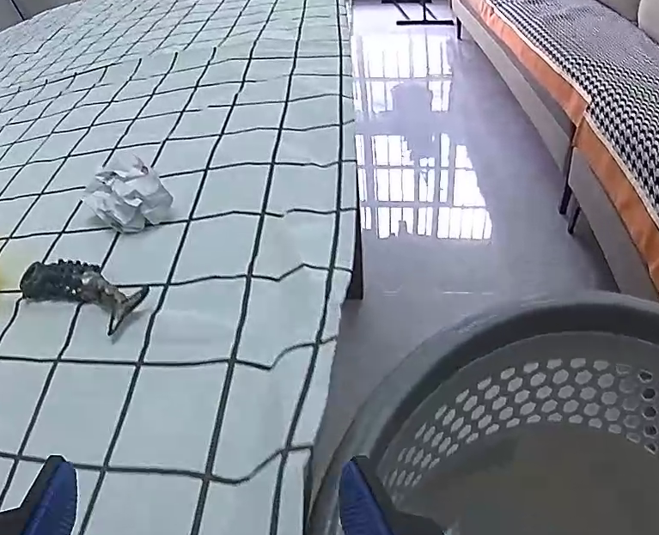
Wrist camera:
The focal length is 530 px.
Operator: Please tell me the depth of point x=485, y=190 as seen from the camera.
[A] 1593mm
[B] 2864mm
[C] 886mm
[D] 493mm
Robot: A
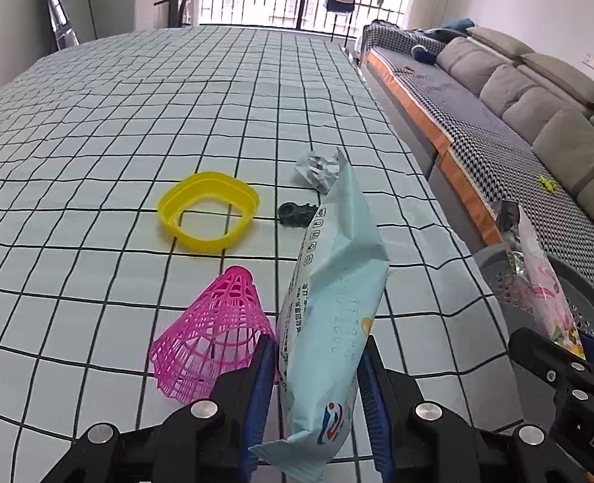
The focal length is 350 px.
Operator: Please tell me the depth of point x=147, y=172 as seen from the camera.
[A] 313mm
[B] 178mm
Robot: A
